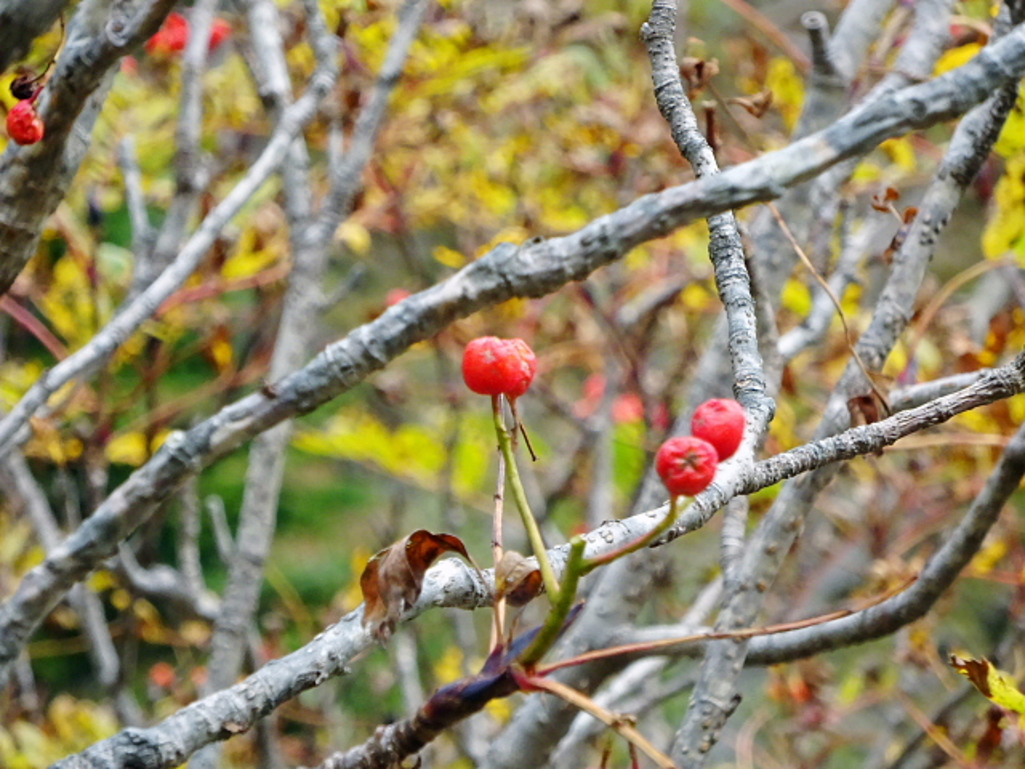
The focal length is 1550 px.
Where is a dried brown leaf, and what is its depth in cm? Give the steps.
Position in the image: (401, 577)
Endpoints: (364, 625), (438, 534)
Apparent size = √((438 − 364)² + (625 − 534)²) = 117 px
Real size ≈ 1.8 cm
Distance = focal length × real size ÷ apparent size = 1550 × 1.8 ÷ 117 = 23.8 cm
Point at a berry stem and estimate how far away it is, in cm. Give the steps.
Position in the image: (498, 527)
Endpoints: (498, 396), (498, 643)
Apparent size = 643 − 396 = 247 px
Real size ≈ 3.7 cm
Distance = focal length × real size ÷ apparent size = 1550 × 3.7 ÷ 247 = 23.2 cm
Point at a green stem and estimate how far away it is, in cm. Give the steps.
Position in the image: (526, 508)
Endpoints: (494, 410), (556, 601)
Apparent size = √((556 − 494)² + (601 − 410)²) = 201 px
Real size ≈ 2.8 cm
Distance = focal length × real size ÷ apparent size = 1550 × 2.8 ÷ 201 = 21.6 cm
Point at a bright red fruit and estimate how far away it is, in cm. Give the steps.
Position in the image: (498, 366)
Endpoints: (463, 362), (537, 369)
Apparent size = √((537 − 463)² + (369 − 362)²) = 74 px
Real size ≈ 1.2 cm
Distance = focal length × real size ÷ apparent size = 1550 × 1.2 ÷ 74 = 25.1 cm
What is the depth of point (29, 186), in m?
0.298
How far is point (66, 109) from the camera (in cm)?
28.6
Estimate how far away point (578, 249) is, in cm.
23.3
